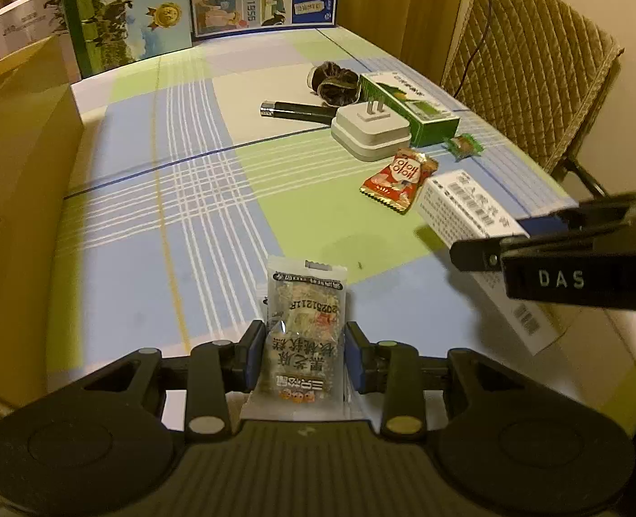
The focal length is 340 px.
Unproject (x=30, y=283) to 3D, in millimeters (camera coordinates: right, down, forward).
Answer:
(-188, 19, 161)

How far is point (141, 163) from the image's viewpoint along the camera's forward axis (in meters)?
0.277

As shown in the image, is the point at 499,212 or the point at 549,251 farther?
the point at 499,212

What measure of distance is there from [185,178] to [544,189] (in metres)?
0.357

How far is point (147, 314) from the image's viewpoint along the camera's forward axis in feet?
0.622

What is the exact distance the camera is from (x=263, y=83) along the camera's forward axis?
38.0cm

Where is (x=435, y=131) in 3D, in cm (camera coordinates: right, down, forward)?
(12.0, -12.7, 30.8)

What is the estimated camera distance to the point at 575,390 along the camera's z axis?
169 millimetres

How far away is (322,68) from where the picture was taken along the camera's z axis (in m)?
0.342

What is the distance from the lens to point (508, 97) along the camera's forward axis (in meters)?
0.668

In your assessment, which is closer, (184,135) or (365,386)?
(365,386)

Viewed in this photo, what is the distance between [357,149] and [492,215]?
0.144m

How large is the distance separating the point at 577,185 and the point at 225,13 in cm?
88.2

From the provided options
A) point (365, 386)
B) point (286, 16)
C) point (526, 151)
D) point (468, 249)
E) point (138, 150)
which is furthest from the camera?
point (526, 151)

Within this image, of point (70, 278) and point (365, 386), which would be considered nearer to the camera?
point (365, 386)

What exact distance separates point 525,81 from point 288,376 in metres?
0.836

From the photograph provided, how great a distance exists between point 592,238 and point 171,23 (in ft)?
1.970

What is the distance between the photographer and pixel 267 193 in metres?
0.260

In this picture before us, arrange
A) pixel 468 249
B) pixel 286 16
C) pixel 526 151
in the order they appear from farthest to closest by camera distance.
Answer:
pixel 526 151 > pixel 286 16 > pixel 468 249

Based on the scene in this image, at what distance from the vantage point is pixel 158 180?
0.865 ft

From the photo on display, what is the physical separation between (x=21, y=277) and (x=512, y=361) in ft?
1.040

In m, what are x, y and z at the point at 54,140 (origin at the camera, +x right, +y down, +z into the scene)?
(-0.239, -0.105, 0.222)

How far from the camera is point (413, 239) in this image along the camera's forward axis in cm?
24.2
